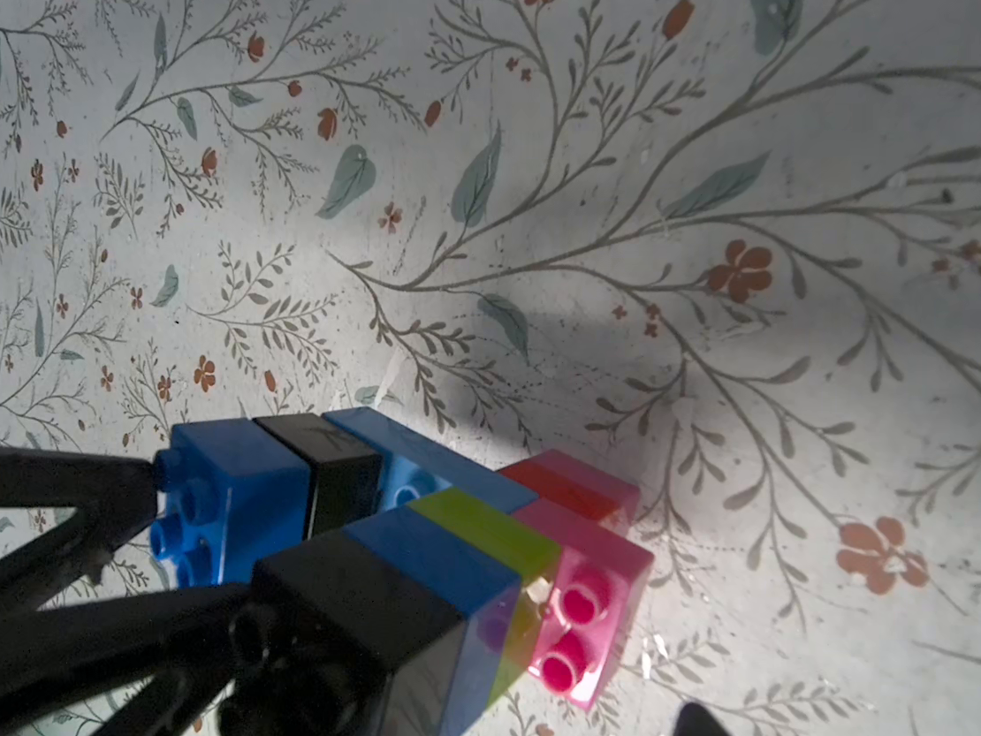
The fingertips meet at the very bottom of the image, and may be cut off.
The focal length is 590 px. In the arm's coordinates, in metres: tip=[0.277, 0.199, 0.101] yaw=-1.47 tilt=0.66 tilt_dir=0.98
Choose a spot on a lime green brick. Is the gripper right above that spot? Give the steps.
Lime green brick: pixel (514, 544)
Where the gripper would land: (583, 636)
Error right in the image ≈ -0.011 m
Error up in the image ≈ 0.020 m
Image right, in the arm's axes = (cos(yaw), sin(yaw)) = (cos(-1.47), sin(-1.47)) = (0.101, -0.995)
Image up, in the arm's axes = (-sin(yaw), cos(yaw)) = (0.995, 0.101)
Move = error right × image right + error up × image up = -0.011 × (0.101, -0.995) + 0.020 × (0.995, 0.101) = (0.019, 0.013) m
New position = tip + move = (0.277, 0.199) + (0.019, 0.013) = (0.296, 0.212) m
Length of the move = √(0.019² + 0.013²) = 0.023 m
Lined up (within 0.02 m)? 0.023 ≥ 0.02, so no
